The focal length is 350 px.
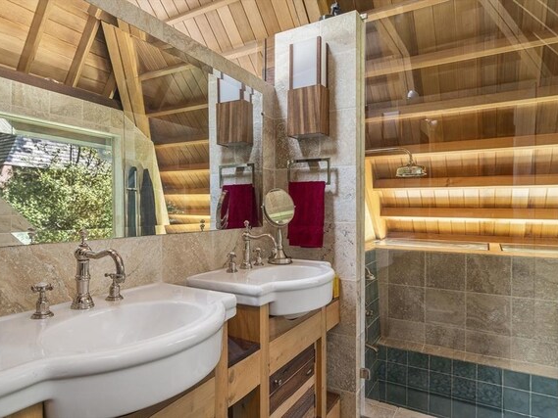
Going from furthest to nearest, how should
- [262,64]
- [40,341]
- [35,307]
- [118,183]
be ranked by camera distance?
[262,64], [118,183], [35,307], [40,341]

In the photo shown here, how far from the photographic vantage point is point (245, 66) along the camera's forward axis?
2.16m

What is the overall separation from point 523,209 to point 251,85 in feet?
6.30

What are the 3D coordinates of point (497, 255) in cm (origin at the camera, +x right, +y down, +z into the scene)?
(152, 32, 241)

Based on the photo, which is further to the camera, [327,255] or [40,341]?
[327,255]

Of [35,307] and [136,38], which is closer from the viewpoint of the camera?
[35,307]

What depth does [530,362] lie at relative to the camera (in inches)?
86.5

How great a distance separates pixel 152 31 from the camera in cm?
139

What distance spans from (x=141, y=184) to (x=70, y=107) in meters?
0.36

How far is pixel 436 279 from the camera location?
2.54m

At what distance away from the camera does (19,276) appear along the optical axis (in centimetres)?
97

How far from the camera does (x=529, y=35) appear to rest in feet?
6.61

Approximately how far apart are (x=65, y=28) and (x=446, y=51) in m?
2.07

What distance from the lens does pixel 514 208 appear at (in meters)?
2.32

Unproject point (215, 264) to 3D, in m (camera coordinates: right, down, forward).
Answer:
(-0.31, 0.27, 1.66)

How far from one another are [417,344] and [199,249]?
71.6 inches

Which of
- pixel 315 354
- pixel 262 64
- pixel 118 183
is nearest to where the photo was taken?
pixel 118 183

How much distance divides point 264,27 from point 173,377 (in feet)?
7.27

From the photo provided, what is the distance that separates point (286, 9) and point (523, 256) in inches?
89.3

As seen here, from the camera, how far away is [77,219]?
1137 mm

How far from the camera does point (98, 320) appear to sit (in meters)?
0.99

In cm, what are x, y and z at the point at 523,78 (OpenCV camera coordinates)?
(149, -80, 212)
